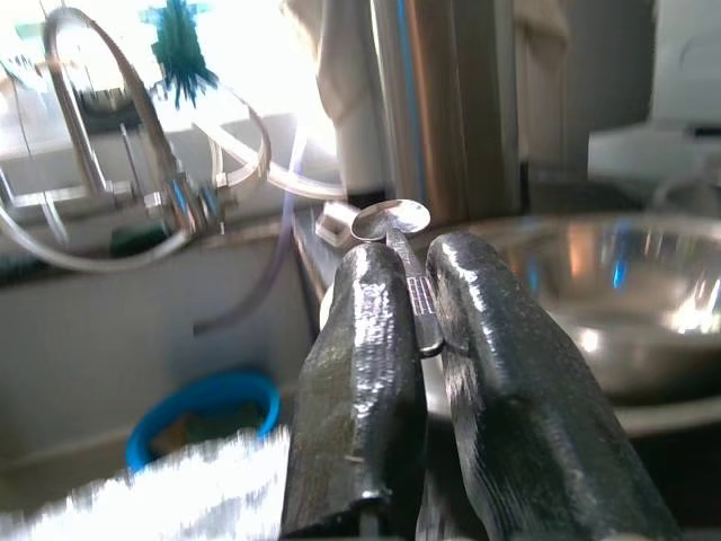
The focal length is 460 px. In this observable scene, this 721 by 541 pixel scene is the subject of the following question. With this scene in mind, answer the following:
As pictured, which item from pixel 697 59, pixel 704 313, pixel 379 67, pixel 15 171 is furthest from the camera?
pixel 15 171

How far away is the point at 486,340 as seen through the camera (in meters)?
0.063

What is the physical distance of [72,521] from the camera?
12.5 cm

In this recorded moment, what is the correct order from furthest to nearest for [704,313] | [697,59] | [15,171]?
[15,171]
[697,59]
[704,313]

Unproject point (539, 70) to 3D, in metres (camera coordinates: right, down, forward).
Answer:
(0.193, -0.207, 0.475)

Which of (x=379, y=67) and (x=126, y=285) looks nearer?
(x=379, y=67)

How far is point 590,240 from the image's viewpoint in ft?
0.690

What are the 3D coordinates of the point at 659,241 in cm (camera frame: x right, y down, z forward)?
(13.4, -1.0, 19.6)

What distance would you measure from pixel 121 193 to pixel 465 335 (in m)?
0.530

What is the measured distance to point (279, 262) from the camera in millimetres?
539

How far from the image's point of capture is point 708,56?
1.352 ft

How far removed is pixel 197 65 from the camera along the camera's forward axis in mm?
367

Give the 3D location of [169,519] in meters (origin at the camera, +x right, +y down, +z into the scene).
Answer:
(-0.050, 0.068, 0.118)

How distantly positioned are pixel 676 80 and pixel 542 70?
0.422 feet

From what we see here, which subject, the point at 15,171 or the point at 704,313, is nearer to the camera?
the point at 704,313

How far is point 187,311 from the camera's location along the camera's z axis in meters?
0.544

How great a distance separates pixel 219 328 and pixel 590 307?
0.458 m

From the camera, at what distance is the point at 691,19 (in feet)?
1.379

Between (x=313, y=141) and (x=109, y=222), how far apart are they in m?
0.259

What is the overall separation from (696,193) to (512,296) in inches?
9.68

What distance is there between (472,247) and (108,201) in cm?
52.0

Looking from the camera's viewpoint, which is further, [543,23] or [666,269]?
[543,23]

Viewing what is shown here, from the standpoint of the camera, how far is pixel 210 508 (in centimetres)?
11.8
